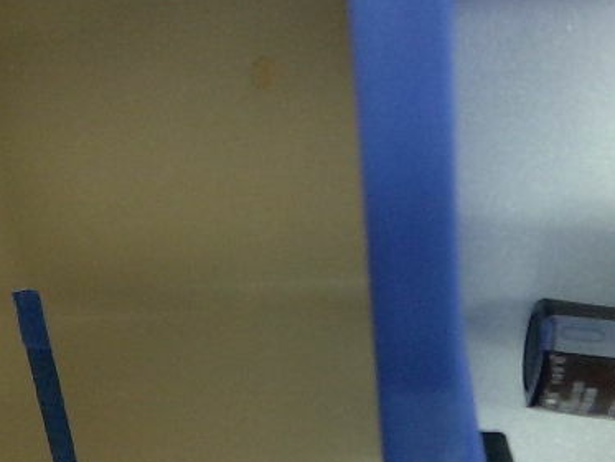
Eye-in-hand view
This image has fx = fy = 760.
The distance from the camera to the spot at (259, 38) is 23.3 cm.
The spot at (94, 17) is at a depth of 24.0 cm.
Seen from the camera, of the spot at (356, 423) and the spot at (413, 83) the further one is the spot at (356, 423).
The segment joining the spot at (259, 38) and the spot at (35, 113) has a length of 7.8 cm.
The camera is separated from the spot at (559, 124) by 21.8 cm.
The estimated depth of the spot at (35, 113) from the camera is 25.3 cm.
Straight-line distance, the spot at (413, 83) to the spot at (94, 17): 17.7 cm.
